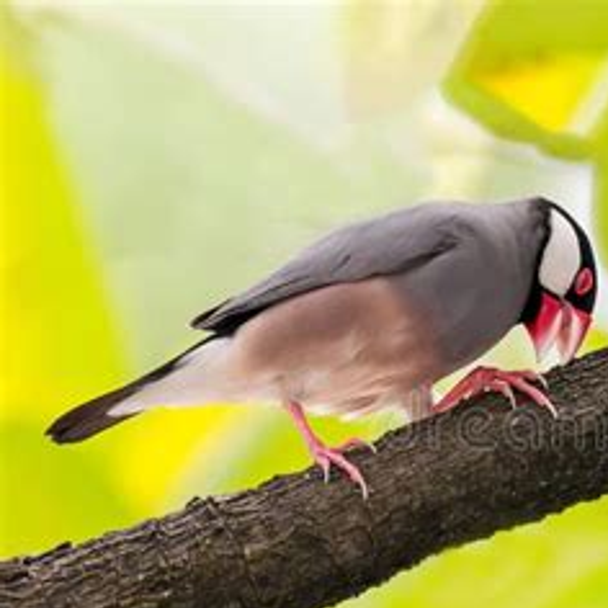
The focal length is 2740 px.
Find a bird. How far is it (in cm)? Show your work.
Pixel: (382, 320)
Edges: (47, 428), (593, 258)
Size in the image = sqrt((593 - 47)**2 + (428 - 258)**2) = 572 px
Real size ~ 14.0 cm
Depth = focal length * real size / size in the image = 2740 * 14.0 / 572 = 67.1 cm
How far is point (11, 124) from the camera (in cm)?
78.4
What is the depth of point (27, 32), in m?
0.836
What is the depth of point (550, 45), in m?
0.659
